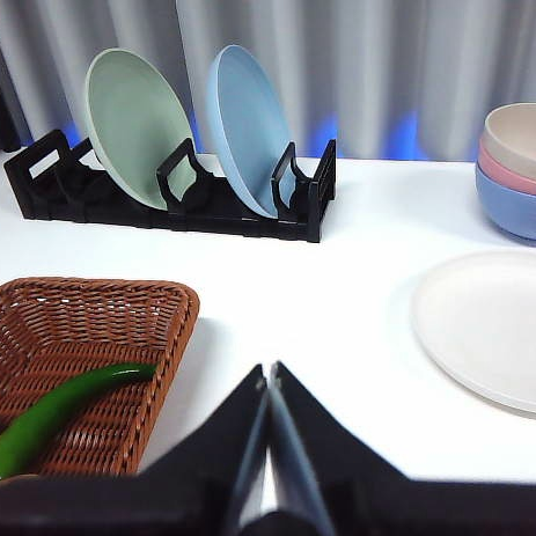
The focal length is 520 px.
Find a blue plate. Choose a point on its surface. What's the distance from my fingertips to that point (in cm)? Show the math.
Where the fingertips would meet: pixel (273, 401), depth ~ 12.3 cm
Blue plate: pixel (250, 122), depth ~ 62.6 cm
Ahead = object depth - fingertip depth = 62.6 - 12.3 = 50.3 cm
Right of the fingertips ~ -2.4 cm
Down from the fingertips ~ -21.5 cm
Distance = sqrt(ahead**2 + right**2 + down**2) = sqrt(50.3**2 + (-2.4)**2 + (-21.5)**2) = 54.8 cm
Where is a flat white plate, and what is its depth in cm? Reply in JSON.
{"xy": [527, 330], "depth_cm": 47.2}
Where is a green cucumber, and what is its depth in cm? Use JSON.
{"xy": [53, 418], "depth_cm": 38.1}
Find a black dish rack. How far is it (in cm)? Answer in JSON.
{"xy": [181, 203], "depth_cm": 65.7}
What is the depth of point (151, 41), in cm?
72.7
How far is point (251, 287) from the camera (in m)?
0.560
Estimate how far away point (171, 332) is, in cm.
41.3
